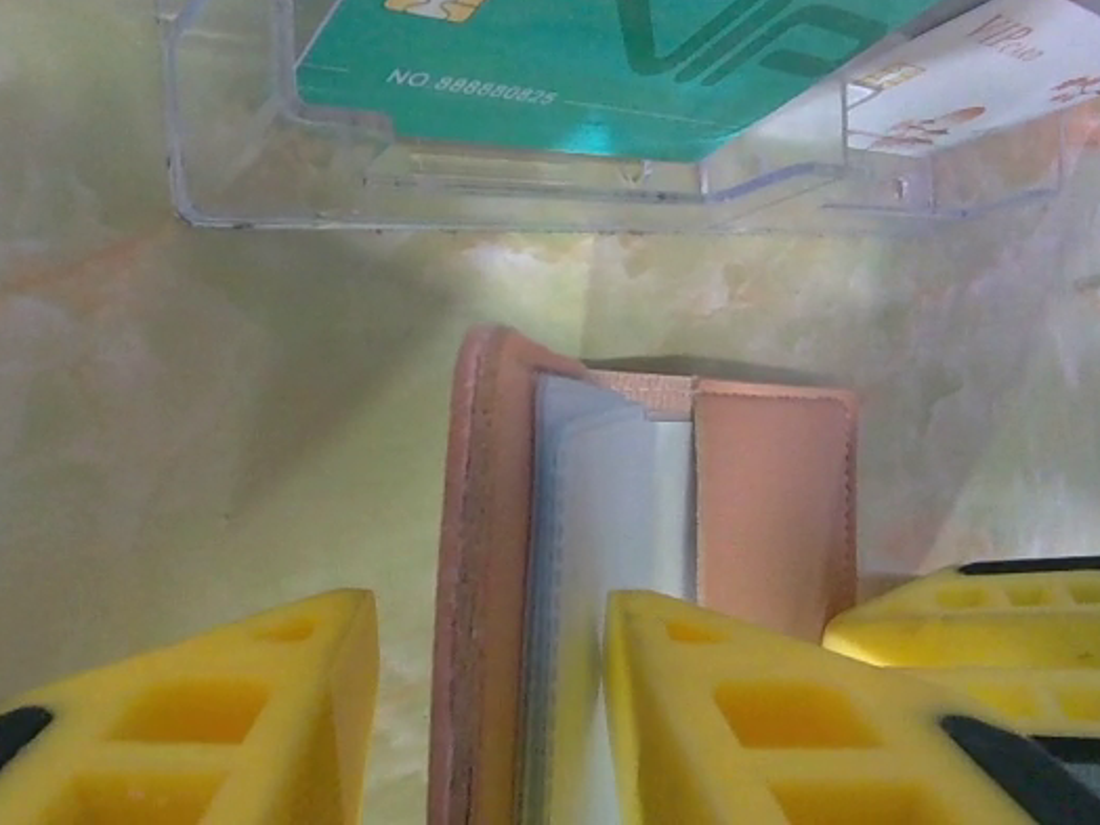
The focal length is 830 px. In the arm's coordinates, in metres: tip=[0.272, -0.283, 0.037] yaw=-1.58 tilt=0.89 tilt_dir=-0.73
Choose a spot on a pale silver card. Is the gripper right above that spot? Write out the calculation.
Pale silver card: at (1048, 47)
Where the gripper would land: (490, 578)
Offset right in the picture: about 0.105 m
Offset up in the picture: about 0.086 m
Picture right, in the arm's axes = (cos(yaw), sin(yaw)) = (cos(-1.58), sin(-1.58)) = (-0.009, -1.000)
Picture up, in the arm's axes = (-sin(yaw), cos(yaw)) = (1.000, -0.009)
Move = offset right * picture right + offset up * picture up = 0.105 * (-0.009, -1.000) + 0.086 * (1.000, -0.009) = (0.085, -0.106) m
New position = tip + move = (0.272, -0.283) + (0.085, -0.106) = (0.357, -0.389) m
Length of the move = sqrt(0.085^2 + (-0.106)^2) = 0.136 m
Lined up (within 0.02 m)? 0.136 >= 0.02, so no
